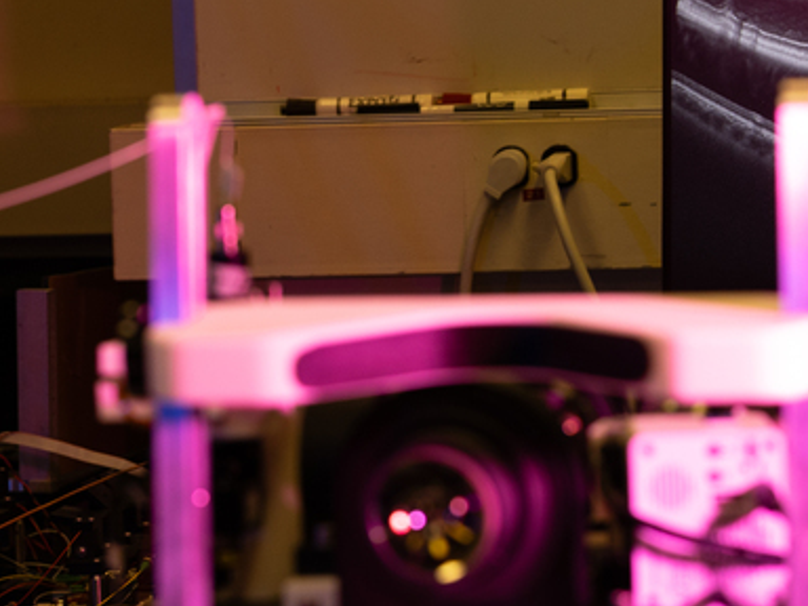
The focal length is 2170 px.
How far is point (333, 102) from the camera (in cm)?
179.8
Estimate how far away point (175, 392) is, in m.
1.027
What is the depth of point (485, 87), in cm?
182.2
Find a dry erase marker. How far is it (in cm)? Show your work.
Pixel: (356, 106)
Edges: (280, 108), (432, 102)
Size in pixels = √((432 - 280)² + (108 - 102)²) = 152 px
Physical size ≈ 12.5 cm
Depth = focal length · physical size / size in pixels = 2170 · 12.5 / 152 = 178.5 cm
